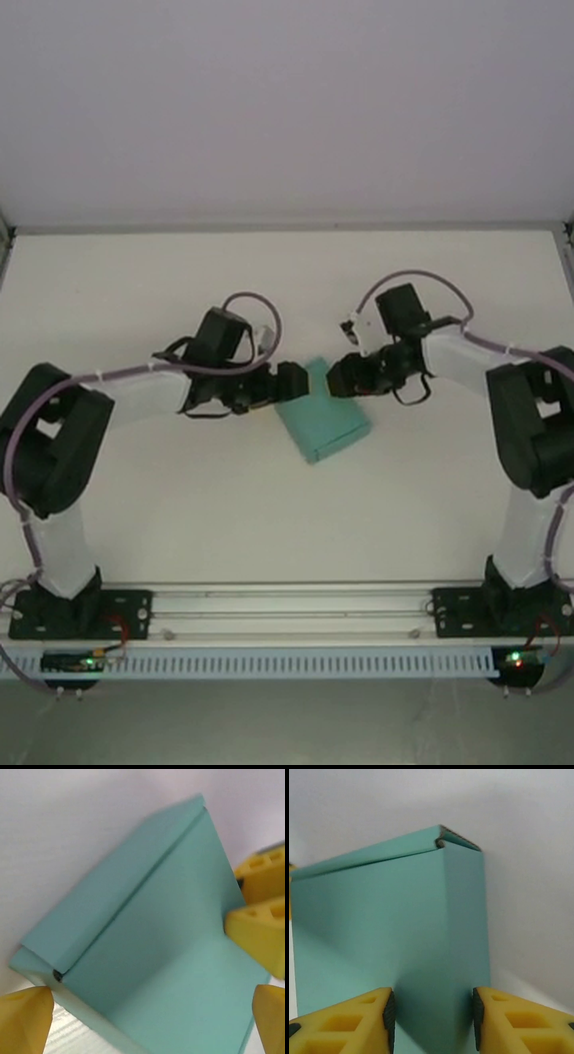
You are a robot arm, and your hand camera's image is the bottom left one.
Across and up/down, how far is the paper box at (152, 948) from where the TCP is pointing? 1 millimetre right and 19 millimetres up
how far forward must the claw go to be level with the paper box at (152, 948) 8 millimetres
